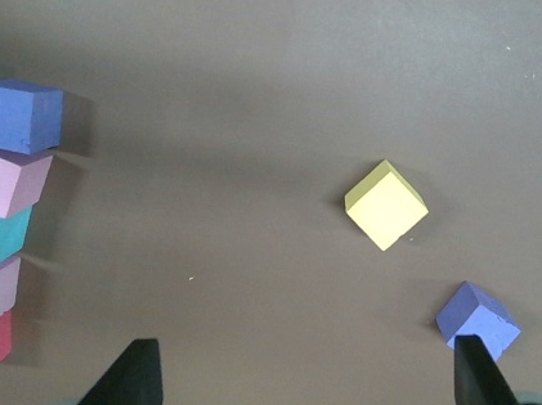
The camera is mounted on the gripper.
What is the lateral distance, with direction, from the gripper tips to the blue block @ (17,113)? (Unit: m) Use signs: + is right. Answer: -0.300
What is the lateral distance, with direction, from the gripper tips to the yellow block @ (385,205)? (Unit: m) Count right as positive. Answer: 0.059
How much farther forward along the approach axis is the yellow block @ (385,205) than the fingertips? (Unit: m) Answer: 0.338
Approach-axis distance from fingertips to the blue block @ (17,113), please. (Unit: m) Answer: 0.327
